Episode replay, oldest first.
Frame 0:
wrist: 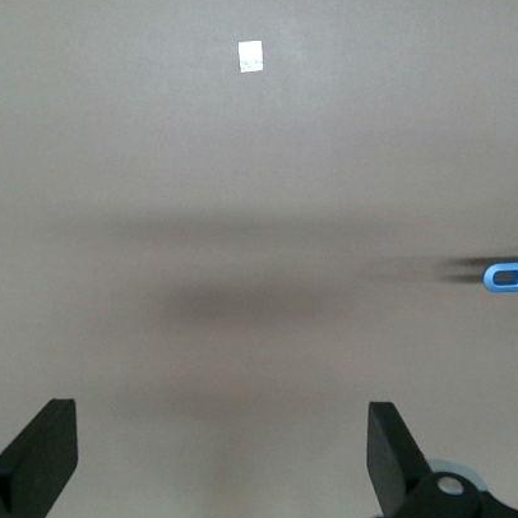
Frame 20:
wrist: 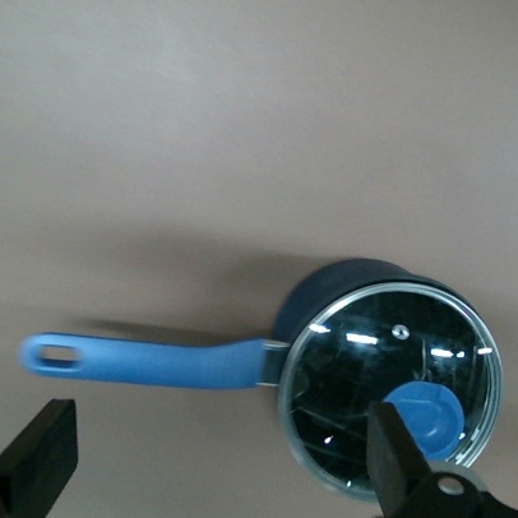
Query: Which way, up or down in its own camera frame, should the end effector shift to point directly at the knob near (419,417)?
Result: down
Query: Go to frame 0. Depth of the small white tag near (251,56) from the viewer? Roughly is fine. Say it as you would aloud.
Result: fifty-two centimetres
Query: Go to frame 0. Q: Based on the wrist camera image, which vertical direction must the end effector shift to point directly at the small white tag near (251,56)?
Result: up
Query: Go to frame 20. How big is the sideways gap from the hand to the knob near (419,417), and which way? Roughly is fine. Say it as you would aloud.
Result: right: twelve centimetres
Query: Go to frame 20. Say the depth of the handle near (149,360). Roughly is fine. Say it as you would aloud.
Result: thirty-four centimetres
